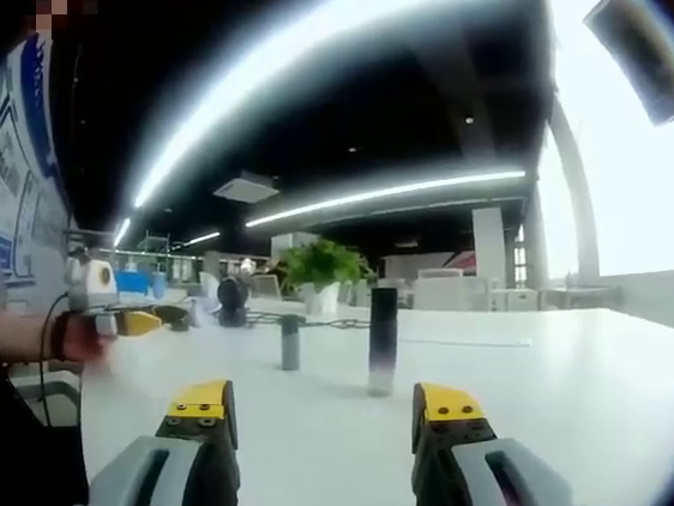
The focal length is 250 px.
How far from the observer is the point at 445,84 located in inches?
71.84

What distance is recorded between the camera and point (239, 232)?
5.00 meters

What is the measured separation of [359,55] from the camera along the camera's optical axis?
1634 millimetres

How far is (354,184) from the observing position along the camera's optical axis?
13.149 ft

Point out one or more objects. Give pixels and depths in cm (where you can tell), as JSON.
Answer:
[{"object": "white bench", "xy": [611, 375]}, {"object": "potted plant", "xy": [322, 272], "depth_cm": 96.8}]

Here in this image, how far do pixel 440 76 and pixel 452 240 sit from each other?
3.63 meters

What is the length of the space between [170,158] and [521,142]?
472.1 centimetres

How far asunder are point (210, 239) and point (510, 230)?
6263 mm

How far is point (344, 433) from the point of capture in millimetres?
177

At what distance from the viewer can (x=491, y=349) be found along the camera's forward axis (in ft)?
1.27

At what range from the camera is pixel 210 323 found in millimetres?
660

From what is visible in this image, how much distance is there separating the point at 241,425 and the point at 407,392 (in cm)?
18.5

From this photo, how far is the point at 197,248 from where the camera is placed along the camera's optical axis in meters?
4.79

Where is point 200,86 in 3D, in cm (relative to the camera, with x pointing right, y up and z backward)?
(-126.0, 157.9, -174.8)

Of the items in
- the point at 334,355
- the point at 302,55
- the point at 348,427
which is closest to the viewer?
the point at 348,427

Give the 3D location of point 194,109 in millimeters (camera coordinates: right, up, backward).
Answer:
(-1468, 1519, -2035)

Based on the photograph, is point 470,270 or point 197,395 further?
point 470,270

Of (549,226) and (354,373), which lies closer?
(354,373)
